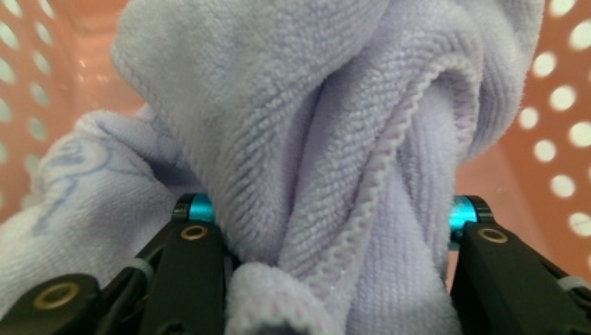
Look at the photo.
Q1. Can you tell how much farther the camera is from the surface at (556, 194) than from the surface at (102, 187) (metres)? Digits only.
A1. 0.035

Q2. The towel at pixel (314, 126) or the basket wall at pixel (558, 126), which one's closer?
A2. towel

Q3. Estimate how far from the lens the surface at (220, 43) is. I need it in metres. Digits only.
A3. 0.065

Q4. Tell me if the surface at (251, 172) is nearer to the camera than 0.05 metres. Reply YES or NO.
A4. NO.

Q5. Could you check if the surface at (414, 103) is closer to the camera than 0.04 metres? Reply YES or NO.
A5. NO.

